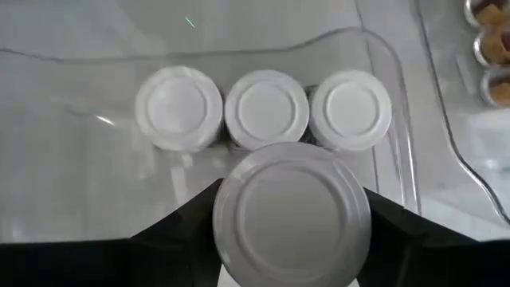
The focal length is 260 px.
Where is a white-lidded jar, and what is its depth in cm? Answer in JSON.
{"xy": [179, 100], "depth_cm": 13.3}
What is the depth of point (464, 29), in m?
0.272
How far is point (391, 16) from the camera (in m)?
0.267
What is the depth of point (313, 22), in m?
0.260
